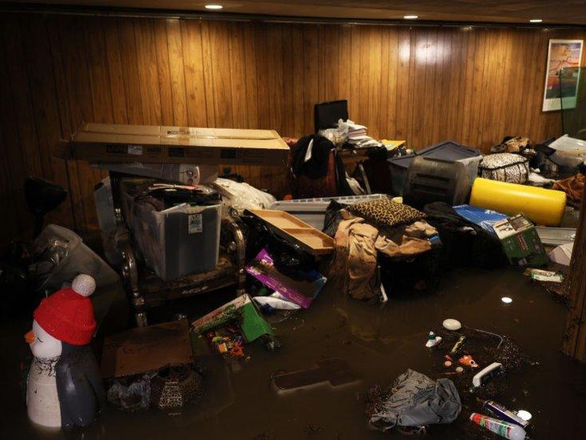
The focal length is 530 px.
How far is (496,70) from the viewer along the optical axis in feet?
24.4

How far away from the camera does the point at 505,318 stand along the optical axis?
3.51 metres

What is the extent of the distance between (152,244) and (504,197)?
3222mm

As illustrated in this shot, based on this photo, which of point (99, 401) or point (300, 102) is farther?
point (300, 102)

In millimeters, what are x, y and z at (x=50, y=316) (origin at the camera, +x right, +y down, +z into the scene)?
(-1113, 442, 2465)

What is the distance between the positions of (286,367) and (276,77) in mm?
3776

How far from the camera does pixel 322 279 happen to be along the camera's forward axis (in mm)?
3912

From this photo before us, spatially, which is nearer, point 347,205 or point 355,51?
point 347,205

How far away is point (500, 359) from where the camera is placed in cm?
304

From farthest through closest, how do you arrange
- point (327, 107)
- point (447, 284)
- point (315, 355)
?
point (327, 107) → point (447, 284) → point (315, 355)

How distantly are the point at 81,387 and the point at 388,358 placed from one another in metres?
1.67

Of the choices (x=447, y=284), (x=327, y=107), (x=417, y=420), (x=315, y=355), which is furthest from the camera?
(x=327, y=107)

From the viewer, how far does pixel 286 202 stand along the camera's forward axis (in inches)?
194

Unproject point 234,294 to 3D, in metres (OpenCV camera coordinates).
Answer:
(-0.44, 0.56, 3.96)

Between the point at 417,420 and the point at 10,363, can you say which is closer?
the point at 417,420

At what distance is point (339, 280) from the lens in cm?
401

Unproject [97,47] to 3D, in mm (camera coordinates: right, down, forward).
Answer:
(-1807, -1592, 4932)

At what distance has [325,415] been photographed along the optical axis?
2628mm

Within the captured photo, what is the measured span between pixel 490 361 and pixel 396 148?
3546mm

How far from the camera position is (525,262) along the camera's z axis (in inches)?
170

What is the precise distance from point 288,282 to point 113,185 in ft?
4.77

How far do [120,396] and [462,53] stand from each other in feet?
20.6

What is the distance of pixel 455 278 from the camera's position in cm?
416
